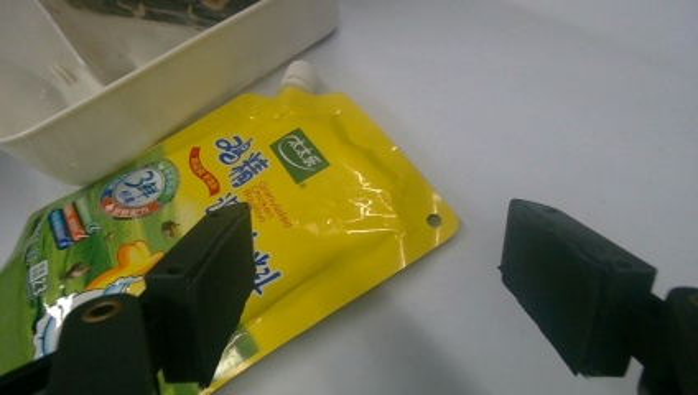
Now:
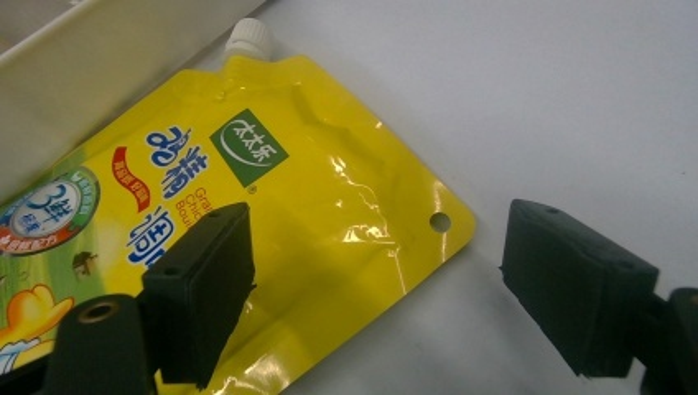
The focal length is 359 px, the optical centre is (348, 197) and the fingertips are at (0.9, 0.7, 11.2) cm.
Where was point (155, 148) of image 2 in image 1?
[221, 151]
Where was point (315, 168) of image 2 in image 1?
[348, 175]
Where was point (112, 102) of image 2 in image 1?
[187, 113]
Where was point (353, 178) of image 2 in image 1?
[374, 184]
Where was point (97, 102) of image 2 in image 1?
[178, 111]
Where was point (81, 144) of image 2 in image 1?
[160, 141]
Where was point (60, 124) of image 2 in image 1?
[150, 124]
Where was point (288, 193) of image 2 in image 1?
[328, 191]
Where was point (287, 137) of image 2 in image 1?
[328, 151]
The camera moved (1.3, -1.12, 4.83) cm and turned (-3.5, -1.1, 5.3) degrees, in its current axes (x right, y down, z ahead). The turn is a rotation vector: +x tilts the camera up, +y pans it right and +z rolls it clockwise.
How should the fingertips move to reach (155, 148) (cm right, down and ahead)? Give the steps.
Same point in image 1: (221, 151)
Lens distortion: small
Corrected for the turn = (221, 151) rotated by (3.5, 1.1, -5.3) degrees = (223, 141)
Disparity in x = 223 − 155 = 68 px
Pixels from centre = 223 − 348 = -125 px
Depth = (focal length × move right − pixels from centre × move ahead) ÷ disparity = (359 × 1.3 − (-125) × 4.83) ÷ 68 = (466.7 − (-603.75)) ÷ 68 = 1070.45 ÷ 68 = 15.7 cm
Right of the camera = (x − centre x) × depth ÷ focal length = (155 − 348) × 15.7 ÷ 359 = -8.4 cm
Down from the camera = (y − centre y) × depth ÷ focal length = (148 − 197) × 15.7 ÷ 359 = -2.1 cm
From the fingertips = (right, down, depth) − fingertips = (-8.4, -2.1, 15.7) − (0.9, 0.7, 11.2) = (-9.3, -2.8, 4.5) cm
Between the fingers? no
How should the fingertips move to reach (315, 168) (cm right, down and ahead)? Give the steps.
Same point in image 1: (348, 175)
Lens distortion: small
Corrected for the turn = (348, 175) rotated by (3.5, 1.1, -5.3) degrees = (352, 153)
Disparity in x = 352 − 315 = 37 px
Pixels from centre = 352 − 348 = 4 px
Depth = (focal length × move right − pixels from centre × move ahead) ÷ disparity = (359 × 1.3 − 4 × 4.83) ÷ 37 = (466.7 − 19.32) ÷ 37 = 447.38 ÷ 37 = 12.1 cm
Right of the camera = (x − centre x) × depth ÷ focal length = (315 − 348) × 12.1 ÷ 359 = -1.1 cm
Down from the camera = (y − centre y) × depth ÷ focal length = (168 − 197) × 12.1 ÷ 359 = -1.0 cm
From the fingertips = (right, down, depth) − fingertips = (-1.1, -1.0, 12.1) − (0.9, 0.7, 11.2) = (-2.0, -1.7, 0.9) cm
Between the fingers? maybe
